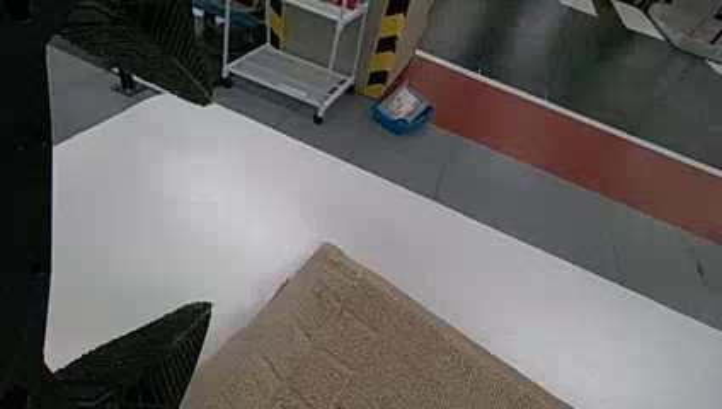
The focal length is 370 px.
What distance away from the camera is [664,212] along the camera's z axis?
1.96 metres

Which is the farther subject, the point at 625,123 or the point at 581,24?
the point at 581,24

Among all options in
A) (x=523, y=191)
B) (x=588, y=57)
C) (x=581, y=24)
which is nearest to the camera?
(x=523, y=191)

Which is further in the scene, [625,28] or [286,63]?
[625,28]

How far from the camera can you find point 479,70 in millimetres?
2783

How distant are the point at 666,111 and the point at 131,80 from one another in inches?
155.07

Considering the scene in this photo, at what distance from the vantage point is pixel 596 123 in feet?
8.49

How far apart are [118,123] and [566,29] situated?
5172mm

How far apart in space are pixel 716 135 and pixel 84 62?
438.1 centimetres

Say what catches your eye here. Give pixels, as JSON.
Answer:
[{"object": "towel", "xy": [375, 339]}]

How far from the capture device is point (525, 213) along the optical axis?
1668 millimetres

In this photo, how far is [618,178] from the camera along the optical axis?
2.11 meters

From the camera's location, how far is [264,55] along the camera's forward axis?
2021 millimetres

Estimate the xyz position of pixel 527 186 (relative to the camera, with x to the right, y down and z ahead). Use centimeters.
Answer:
(82.4, -8.1, 182.7)

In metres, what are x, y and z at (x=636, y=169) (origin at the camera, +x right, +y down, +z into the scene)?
(1.676, -0.204, 2.228)

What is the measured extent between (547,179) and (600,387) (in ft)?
6.06

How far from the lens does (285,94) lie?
1931 mm

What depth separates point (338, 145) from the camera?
1722mm
